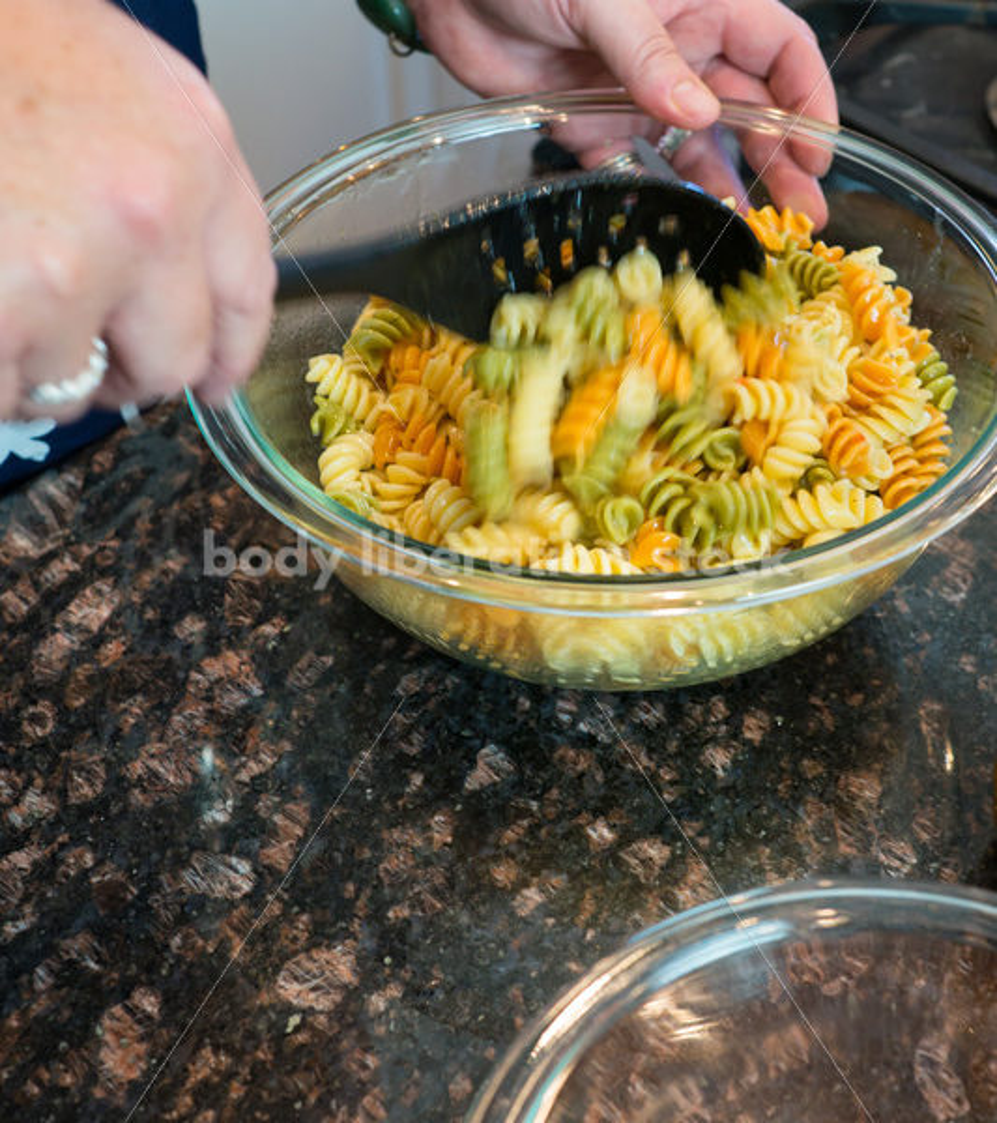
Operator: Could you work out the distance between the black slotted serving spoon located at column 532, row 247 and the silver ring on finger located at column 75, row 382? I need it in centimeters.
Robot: roughly 19.5 cm
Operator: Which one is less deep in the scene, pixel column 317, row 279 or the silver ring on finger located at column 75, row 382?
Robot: the silver ring on finger located at column 75, row 382
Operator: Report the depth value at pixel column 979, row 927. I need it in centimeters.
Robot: roughly 40.7 cm
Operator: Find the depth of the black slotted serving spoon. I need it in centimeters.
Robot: roughly 53.6 cm
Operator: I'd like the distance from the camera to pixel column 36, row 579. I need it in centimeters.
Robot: roughly 53.9 cm
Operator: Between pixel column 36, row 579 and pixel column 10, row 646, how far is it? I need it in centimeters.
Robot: roughly 2.9 cm
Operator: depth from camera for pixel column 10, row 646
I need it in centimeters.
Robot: roughly 51.9 cm
